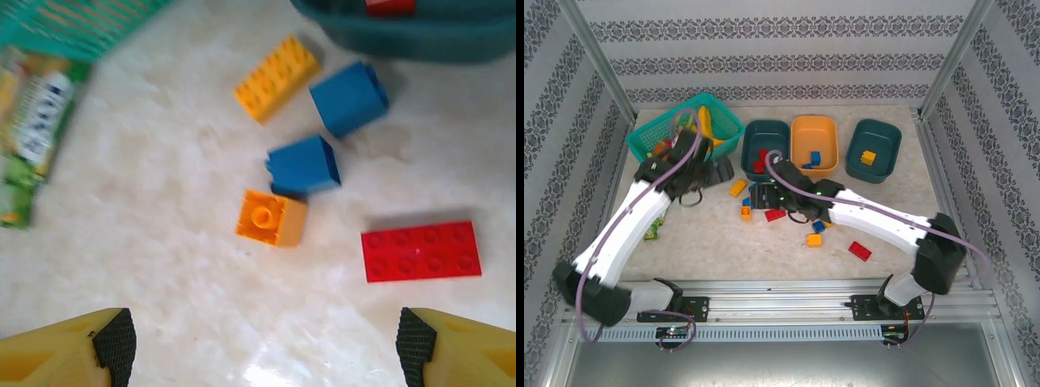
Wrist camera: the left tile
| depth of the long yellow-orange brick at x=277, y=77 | 275 mm |
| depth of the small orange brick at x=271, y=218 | 238 mm |
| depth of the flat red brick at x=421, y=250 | 216 mm |
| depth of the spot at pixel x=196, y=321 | 297 mm |
